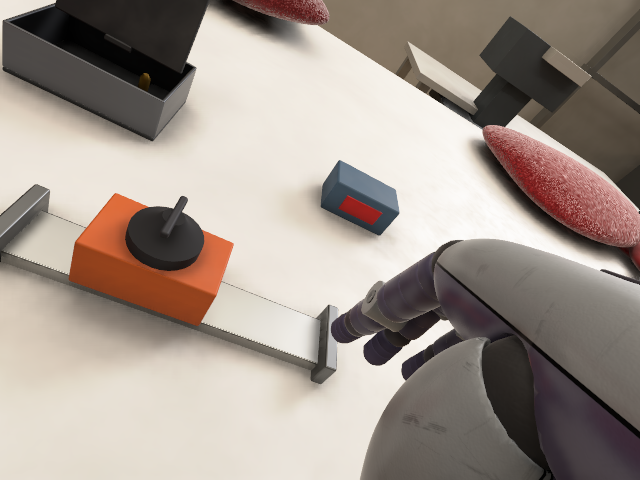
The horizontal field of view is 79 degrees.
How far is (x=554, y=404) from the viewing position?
0.201ft

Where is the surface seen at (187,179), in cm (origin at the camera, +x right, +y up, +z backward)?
(-15.0, 6.8, -44.1)

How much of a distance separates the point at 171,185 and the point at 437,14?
3.814m

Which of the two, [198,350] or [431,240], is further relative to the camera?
[431,240]

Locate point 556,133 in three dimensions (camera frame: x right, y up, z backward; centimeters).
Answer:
(249.7, 112.4, -411.7)

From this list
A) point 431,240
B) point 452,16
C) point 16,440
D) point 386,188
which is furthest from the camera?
point 452,16

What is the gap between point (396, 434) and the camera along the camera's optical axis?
0.081m

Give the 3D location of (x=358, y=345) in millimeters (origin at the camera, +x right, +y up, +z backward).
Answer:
(40, -109, -403)

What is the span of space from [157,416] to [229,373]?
0.062m

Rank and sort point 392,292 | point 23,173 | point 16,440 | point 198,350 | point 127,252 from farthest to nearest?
point 23,173, point 198,350, point 127,252, point 16,440, point 392,292

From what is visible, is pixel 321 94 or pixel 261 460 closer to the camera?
pixel 261 460

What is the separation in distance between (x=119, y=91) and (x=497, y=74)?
6.893 ft

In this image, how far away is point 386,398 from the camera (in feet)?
1.232

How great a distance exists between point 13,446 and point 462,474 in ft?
0.852

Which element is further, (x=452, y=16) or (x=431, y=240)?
(x=452, y=16)

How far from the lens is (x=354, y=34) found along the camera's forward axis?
11.860ft

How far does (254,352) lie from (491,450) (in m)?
0.288

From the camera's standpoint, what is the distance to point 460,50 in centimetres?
365.0

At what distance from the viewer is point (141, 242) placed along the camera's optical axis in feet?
0.881

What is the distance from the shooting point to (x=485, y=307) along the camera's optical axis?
8.9 centimetres

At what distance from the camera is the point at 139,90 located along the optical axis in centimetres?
41.4

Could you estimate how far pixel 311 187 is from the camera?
0.561 m

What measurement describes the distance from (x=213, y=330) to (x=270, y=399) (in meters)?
0.073
